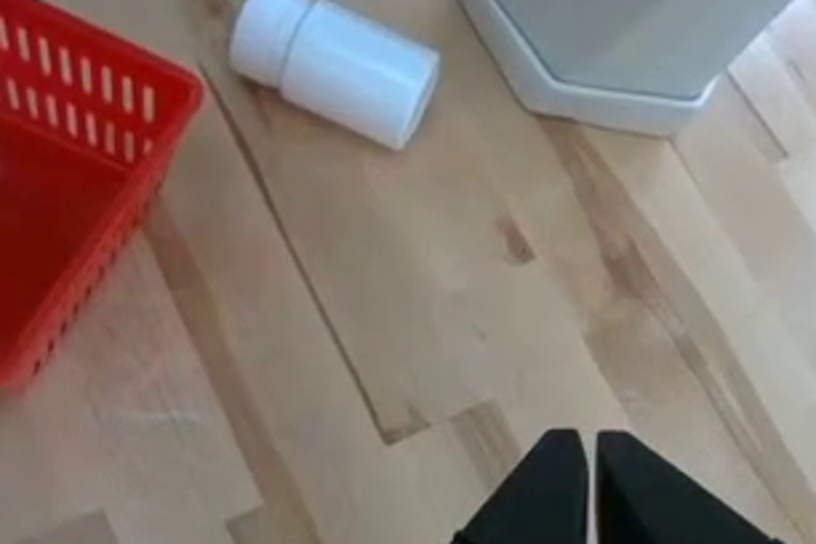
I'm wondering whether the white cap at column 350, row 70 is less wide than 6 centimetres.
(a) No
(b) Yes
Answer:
b
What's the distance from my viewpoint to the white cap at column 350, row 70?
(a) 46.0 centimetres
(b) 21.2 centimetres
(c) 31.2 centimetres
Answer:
c
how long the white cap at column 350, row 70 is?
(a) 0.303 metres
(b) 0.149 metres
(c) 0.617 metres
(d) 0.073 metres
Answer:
d
